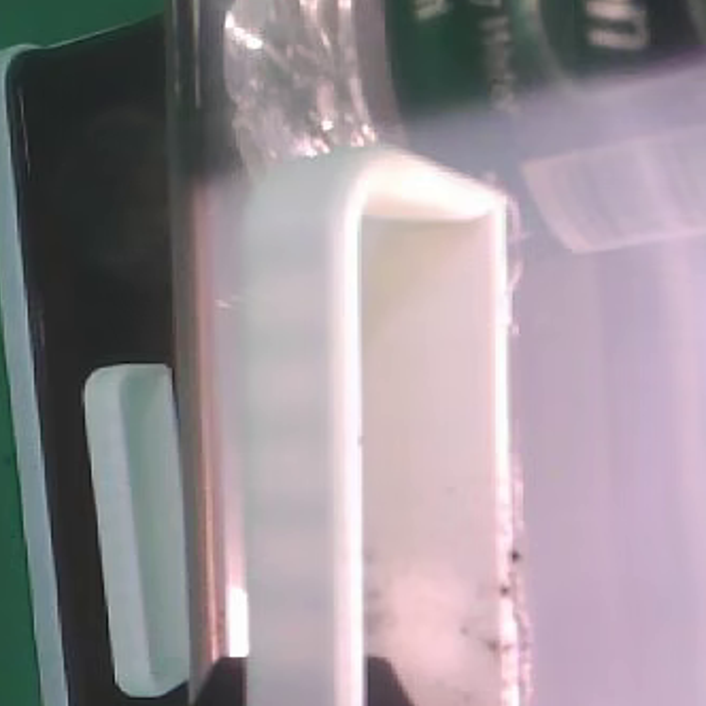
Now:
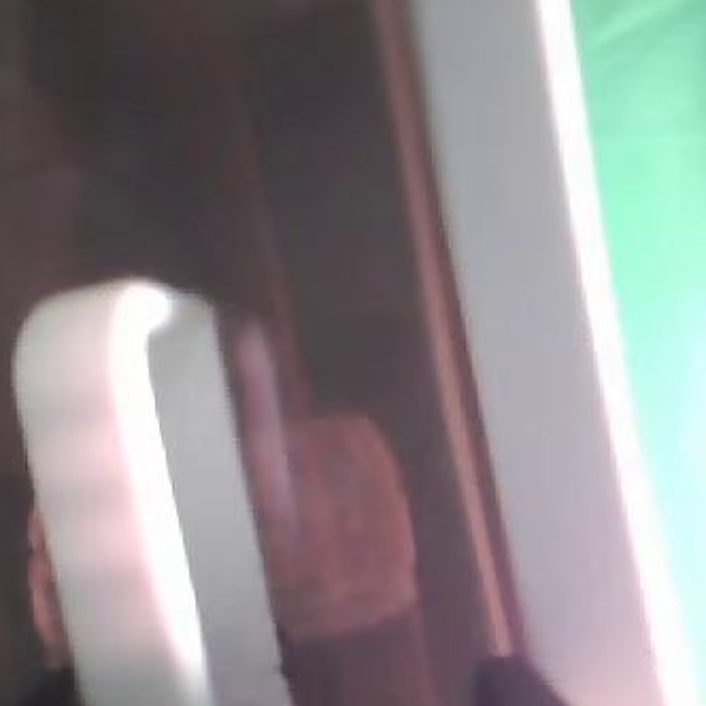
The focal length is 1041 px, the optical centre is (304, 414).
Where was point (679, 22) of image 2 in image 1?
out of view
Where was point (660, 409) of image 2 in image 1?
out of view
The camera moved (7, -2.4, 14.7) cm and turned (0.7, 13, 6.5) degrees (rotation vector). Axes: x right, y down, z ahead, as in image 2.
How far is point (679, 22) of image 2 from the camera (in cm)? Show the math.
Match in image 1: out of view, so can't triangulate
Depth ~ 28.9 cm
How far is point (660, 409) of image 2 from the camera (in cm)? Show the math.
Match in image 1: out of view, so can't triangulate
Depth ~ 29.8 cm
